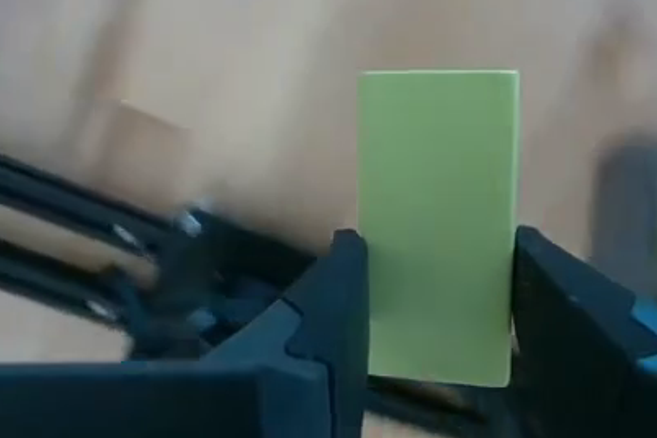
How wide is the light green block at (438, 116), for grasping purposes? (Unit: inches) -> Approximately 1.0 inches.
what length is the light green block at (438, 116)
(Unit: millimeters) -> Approximately 55 millimeters.
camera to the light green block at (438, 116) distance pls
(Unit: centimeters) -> Approximately 8.5 centimeters.
